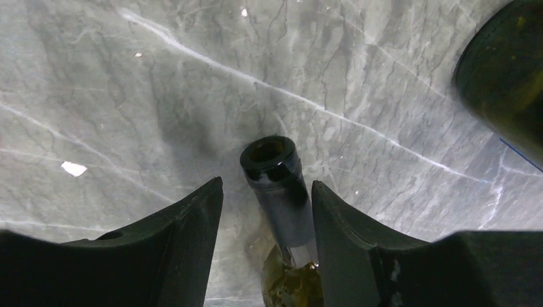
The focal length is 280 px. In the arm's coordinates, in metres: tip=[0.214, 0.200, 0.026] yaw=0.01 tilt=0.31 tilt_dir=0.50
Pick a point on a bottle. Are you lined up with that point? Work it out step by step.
Bottle: pixel (270, 162)
Going straight down, the gripper lands at: (265, 187)
Gap right in the image ~ 0.002 m
Gap up in the image ~ 0.022 m
Image right, in the arm's axes = (cos(yaw), sin(yaw)) = (cos(0.01), sin(0.01)) = (1.000, 0.010)
Image up, in the arm's axes = (-sin(yaw), cos(yaw)) = (-0.010, 1.000)
Move = gap right * image right + gap up * image up = 0.002 * (1.000, 0.010) + 0.022 * (-0.010, 1.000) = (0.002, 0.022) m
Goal = tip + move = (0.214, 0.200) + (0.002, 0.022) = (0.216, 0.222) m
Length of the move = sqrt(0.002**2 + 0.022**2) = 0.022 m
Lined up (within 0.02 m)? 0.022 >= 0.02, so no
